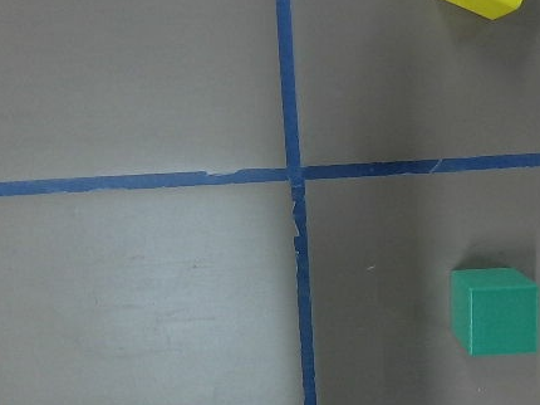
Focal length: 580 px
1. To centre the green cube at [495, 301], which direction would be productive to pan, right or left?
right
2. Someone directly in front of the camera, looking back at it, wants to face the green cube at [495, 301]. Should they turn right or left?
left
